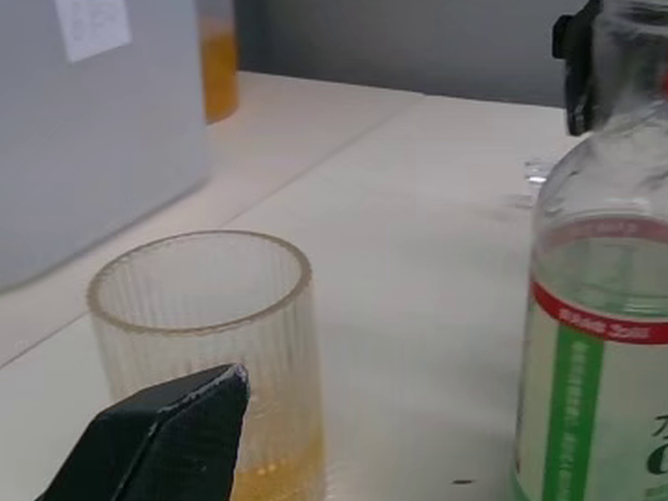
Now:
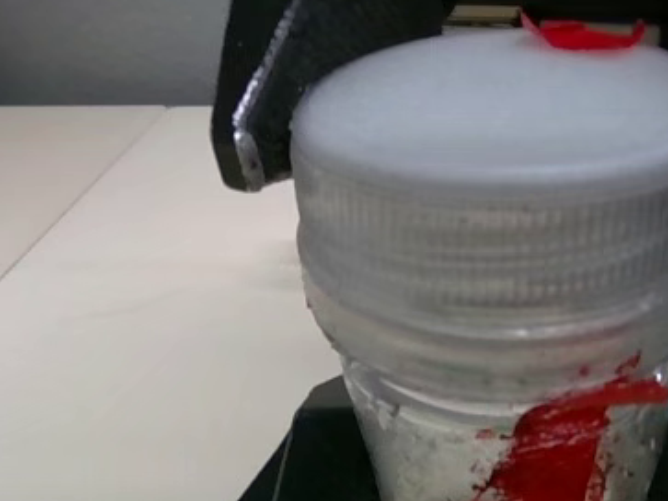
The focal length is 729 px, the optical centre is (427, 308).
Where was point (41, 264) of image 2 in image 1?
[321, 178]
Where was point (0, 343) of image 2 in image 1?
[290, 218]
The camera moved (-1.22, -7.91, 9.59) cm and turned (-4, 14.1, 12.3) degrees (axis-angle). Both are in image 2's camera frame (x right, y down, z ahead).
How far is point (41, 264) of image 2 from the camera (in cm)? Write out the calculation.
Match in image 1: (321, 178)
Lens distortion: small
Corrected for the turn = (321, 178) rotated by (4, -14.1, -12.3) degrees = (91, 161)
Disparity in y = 161 − 264 = -103 px
Pixels from centre = 161 − 308 = -147 px
Depth = (focal length × move down − pixels from centre × move ahead) ÷ disparity = (729 × (-7.91) − (-147) × 9.59) ÷ (-103) = (-5766.39 − (-1409.73)) ÷ (-103) = -4356.66 ÷ (-103) = 42.3 cm
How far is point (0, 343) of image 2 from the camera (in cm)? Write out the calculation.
Match in image 1: (290, 218)
Lens distortion: small
Corrected for the turn = (290, 218) rotated by (4, -14.1, -12.3) degrees = (66, 211)
Disparity in y = 211 − 343 = -132 px
Pixels from centre = 211 − 308 = -97 px
Depth = (focal length × move down − pixels from centre × move ahead) ÷ disparity = (729 × (-7.91) − (-97) × 9.59) ÷ (-132) = (-5766.39 − (-930.23)) ÷ (-132) = -4836.16 ÷ (-132) = 36.6 cm
